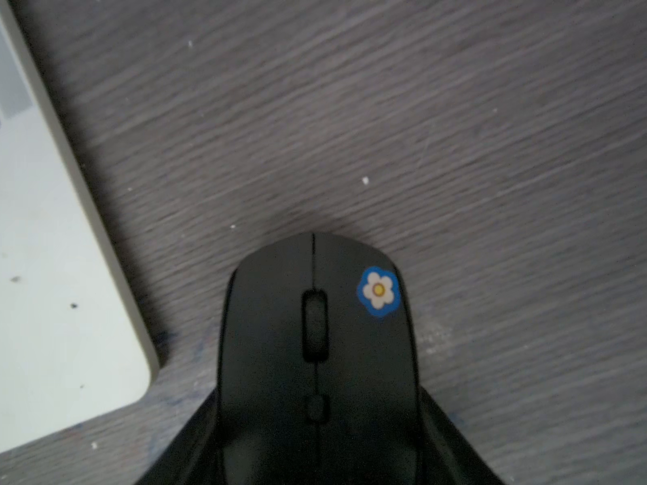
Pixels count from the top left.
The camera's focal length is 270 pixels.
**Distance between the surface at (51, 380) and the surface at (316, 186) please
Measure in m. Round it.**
About 0.11 m.

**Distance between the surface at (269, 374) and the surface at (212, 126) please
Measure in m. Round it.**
About 0.07 m.

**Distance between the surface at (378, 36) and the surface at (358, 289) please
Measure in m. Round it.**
About 0.07 m.

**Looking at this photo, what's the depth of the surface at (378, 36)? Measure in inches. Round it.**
The camera is 3 in from the surface at (378, 36).

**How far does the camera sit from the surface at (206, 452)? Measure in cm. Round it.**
About 6 cm.

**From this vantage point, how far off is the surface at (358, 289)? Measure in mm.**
Depth: 73 mm.

